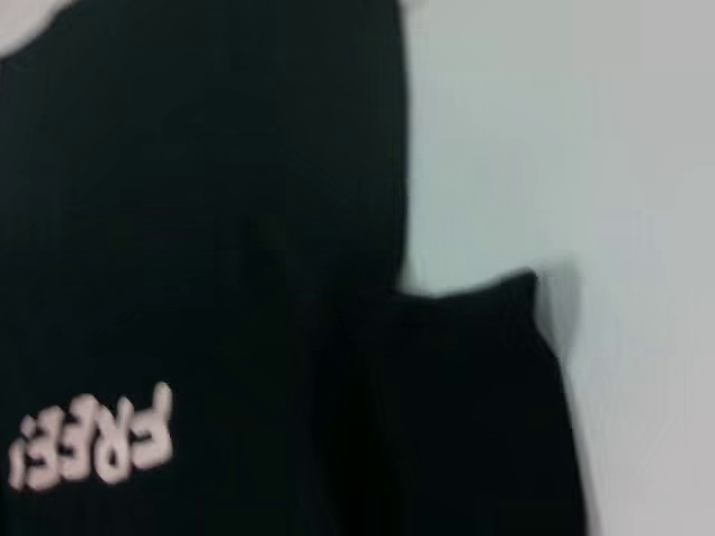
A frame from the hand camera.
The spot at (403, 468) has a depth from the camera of 300 millimeters.
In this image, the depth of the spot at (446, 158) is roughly 340 millimeters.
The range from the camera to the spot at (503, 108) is 329 millimeters.
